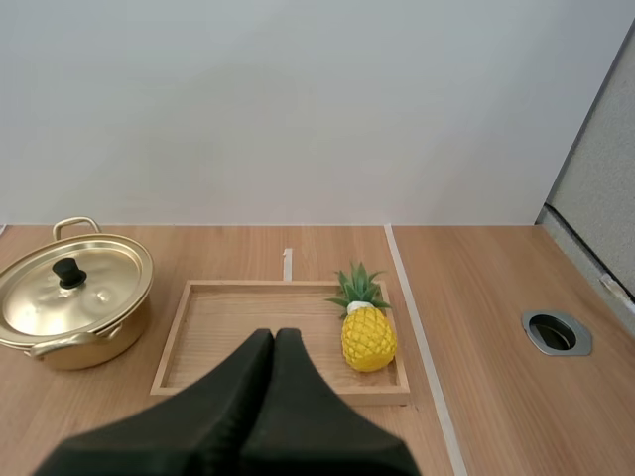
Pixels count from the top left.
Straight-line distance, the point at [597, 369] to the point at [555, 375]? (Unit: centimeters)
about 5.6 centimeters

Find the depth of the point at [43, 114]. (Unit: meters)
about 0.499 meters

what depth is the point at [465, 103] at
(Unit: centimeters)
about 51.8 centimeters

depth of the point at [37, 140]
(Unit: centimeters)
about 52.1 centimeters

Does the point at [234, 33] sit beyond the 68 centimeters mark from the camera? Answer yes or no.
no

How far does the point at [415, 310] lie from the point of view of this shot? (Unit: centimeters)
about 50.2 centimeters

